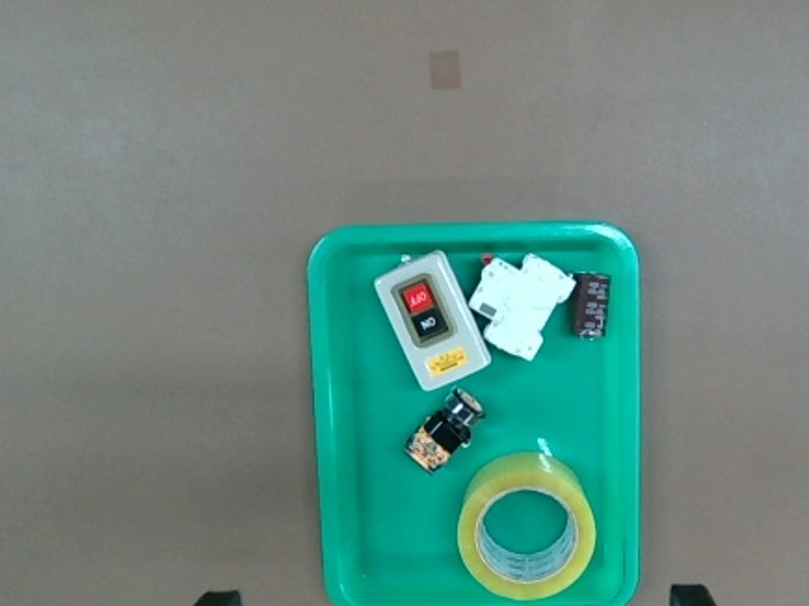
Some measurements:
**Question:** Does the tape at <510, 573> fit in 0.2 meters of space side to side?
**Answer:** Yes.

**Question:** What distance is the green tray from the camera at?
**Answer:** 0.634 meters.

